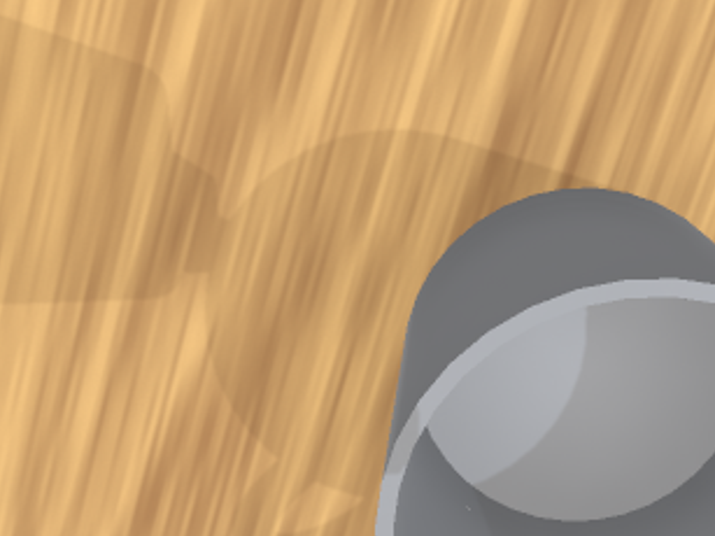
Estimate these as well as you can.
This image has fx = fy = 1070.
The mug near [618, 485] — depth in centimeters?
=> The camera is 27.3 centimeters from the mug near [618, 485].
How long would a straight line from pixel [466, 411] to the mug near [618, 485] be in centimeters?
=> Just about 4.5 centimeters.
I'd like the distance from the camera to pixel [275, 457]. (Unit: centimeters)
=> It's roughly 28.4 centimeters from the lens.
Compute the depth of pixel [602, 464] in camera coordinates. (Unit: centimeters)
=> Its depth is about 27.2 centimeters.
